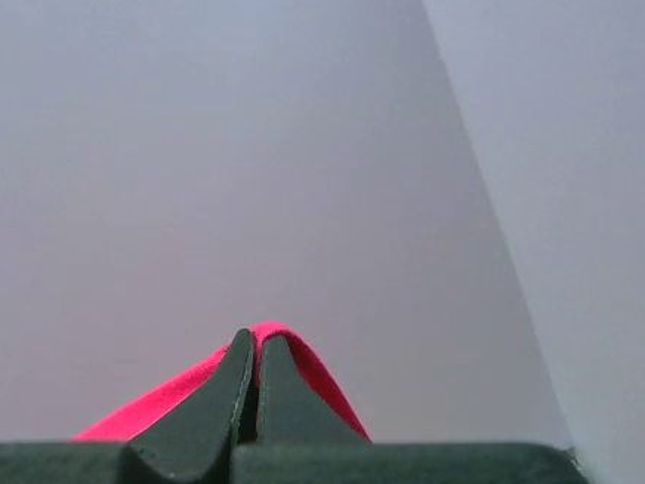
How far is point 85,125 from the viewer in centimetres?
58.8

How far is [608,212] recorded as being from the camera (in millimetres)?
520

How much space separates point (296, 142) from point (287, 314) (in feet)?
0.663

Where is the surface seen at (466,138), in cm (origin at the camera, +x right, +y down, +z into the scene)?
(16.5, -11.8, 69.1)

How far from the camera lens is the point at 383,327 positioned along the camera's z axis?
730 millimetres

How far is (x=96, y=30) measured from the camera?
1.865ft

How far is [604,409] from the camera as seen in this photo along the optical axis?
2.258ft

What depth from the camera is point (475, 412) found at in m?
0.798

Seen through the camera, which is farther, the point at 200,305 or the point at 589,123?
the point at 200,305

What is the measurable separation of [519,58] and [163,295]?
43.8 centimetres

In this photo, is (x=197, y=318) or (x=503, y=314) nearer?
(x=197, y=318)

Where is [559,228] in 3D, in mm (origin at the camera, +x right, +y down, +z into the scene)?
(240, -13, 610)

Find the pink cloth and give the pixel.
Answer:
[176, 394]

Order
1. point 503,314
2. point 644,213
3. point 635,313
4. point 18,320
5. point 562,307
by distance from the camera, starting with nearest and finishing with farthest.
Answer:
point 644,213 < point 635,313 < point 18,320 < point 562,307 < point 503,314

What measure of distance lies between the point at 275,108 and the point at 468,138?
0.748ft

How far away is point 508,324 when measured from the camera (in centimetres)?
76.6

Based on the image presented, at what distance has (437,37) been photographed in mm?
655

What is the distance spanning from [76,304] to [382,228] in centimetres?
36.0
